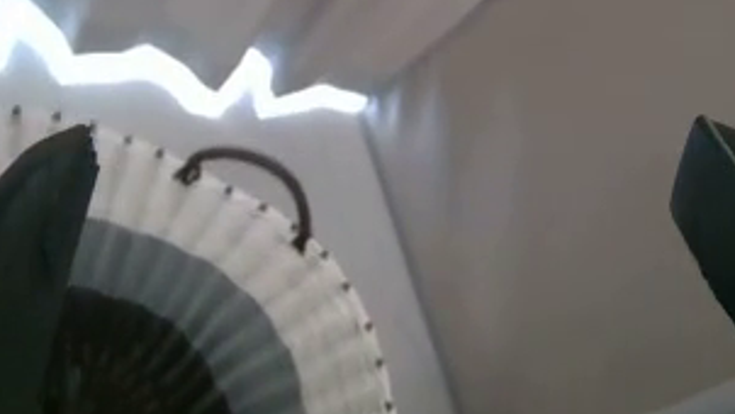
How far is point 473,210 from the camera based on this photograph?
1487 millimetres

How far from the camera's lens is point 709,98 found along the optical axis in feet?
3.932

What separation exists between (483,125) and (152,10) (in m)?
0.634

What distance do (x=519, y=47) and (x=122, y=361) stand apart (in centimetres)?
87.5

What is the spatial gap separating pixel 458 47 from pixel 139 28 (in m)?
0.609

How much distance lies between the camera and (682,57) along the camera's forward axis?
123.1cm

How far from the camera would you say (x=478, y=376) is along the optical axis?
1458 millimetres

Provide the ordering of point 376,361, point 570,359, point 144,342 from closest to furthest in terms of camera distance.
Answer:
point 376,361 < point 144,342 < point 570,359

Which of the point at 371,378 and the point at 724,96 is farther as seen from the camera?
the point at 724,96

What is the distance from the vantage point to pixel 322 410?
0.876m

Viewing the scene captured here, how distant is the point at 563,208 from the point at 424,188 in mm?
308

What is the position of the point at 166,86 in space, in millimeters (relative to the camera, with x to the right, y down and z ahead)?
(-365, -220, 1395)

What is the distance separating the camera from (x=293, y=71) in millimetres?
1505

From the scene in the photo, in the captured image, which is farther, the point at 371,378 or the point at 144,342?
the point at 144,342

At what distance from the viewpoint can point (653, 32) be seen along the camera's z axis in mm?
1268

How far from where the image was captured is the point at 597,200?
1.316m

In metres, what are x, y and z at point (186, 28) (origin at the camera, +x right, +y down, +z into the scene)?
(-0.316, -0.312, 1.331)

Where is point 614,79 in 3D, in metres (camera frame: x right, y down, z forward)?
(0.408, -0.214, 1.310)

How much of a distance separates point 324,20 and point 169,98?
1.033ft

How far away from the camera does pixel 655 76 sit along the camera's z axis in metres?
1.261

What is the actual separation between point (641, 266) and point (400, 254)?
0.488 metres

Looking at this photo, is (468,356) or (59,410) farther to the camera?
(468,356)

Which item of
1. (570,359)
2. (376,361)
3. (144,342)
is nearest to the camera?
(376,361)
